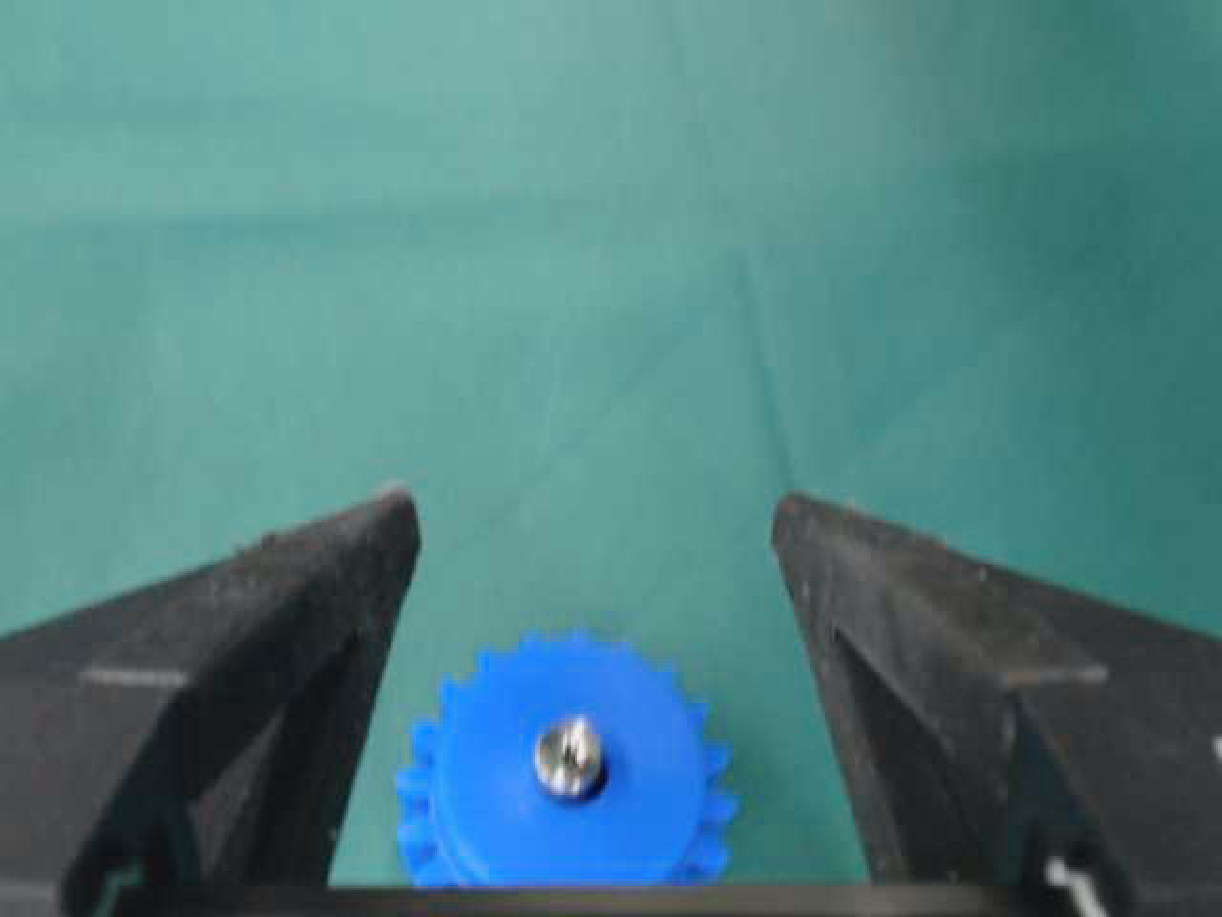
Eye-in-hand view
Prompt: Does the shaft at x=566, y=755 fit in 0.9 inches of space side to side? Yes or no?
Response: yes

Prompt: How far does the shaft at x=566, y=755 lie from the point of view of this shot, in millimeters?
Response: 219 millimeters

